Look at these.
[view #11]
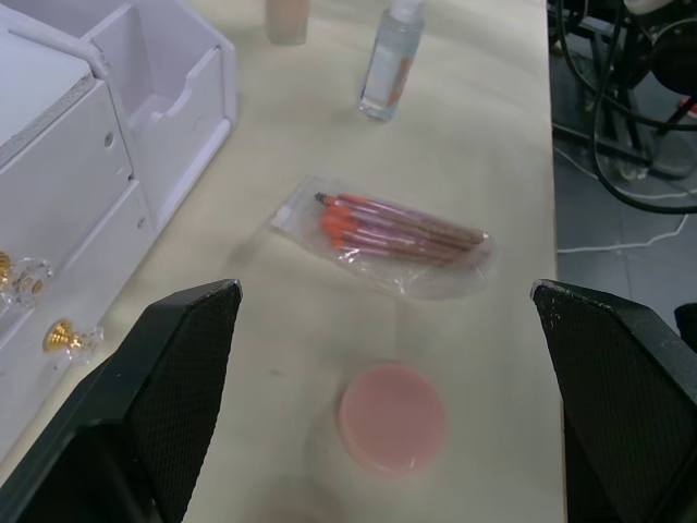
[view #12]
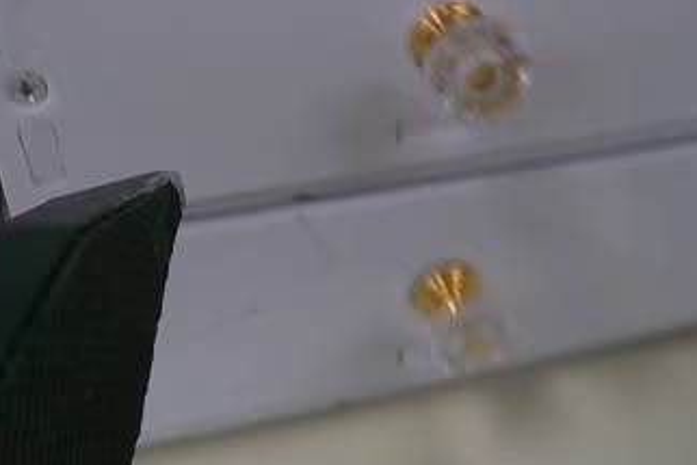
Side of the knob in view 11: left.
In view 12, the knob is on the right.
